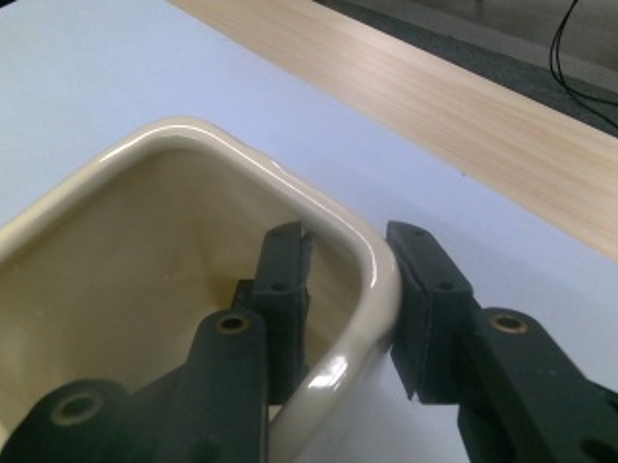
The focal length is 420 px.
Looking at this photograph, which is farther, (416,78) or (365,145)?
(416,78)

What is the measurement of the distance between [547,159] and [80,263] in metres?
0.263

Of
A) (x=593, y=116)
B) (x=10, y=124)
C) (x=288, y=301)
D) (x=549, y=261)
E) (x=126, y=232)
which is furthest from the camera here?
(x=593, y=116)

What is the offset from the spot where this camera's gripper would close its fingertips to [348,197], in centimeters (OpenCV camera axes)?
(1.3, -2.4, 11.3)

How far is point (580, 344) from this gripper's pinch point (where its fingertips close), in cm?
13.2

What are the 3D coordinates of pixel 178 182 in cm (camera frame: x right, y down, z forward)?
(-3.2, -1.2, 10.4)

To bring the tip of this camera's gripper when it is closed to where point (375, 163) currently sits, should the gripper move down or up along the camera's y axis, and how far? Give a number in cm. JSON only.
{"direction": "up", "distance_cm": 4.5}

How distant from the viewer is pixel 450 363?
75 mm

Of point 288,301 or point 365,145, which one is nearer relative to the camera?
point 288,301

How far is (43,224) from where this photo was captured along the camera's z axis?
0.269 feet

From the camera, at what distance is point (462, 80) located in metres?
0.303

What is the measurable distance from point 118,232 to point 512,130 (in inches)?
10.14

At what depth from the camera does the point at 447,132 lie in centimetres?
27.6

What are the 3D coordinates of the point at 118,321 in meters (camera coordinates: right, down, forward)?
(-0.057, 0.027, 0.125)

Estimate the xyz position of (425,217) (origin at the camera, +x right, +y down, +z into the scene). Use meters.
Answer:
(0.060, -0.007, 0.216)

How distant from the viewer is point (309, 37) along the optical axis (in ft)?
1.118

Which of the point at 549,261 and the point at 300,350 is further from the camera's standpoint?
the point at 549,261

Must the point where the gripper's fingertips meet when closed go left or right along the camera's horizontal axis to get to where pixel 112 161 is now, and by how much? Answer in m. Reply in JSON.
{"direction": "left", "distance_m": 0.050}

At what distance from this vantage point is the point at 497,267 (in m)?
0.199

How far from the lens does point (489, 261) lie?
201mm

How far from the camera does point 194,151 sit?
0.094 m

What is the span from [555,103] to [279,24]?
113.7 centimetres

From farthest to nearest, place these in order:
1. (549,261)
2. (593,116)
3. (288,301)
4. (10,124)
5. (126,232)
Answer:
(593,116)
(10,124)
(549,261)
(126,232)
(288,301)

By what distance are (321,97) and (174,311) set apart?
0.172m

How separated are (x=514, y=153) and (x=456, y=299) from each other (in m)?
0.225

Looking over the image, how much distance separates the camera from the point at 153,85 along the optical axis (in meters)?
0.287

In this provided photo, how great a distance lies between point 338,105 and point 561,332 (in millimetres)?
175
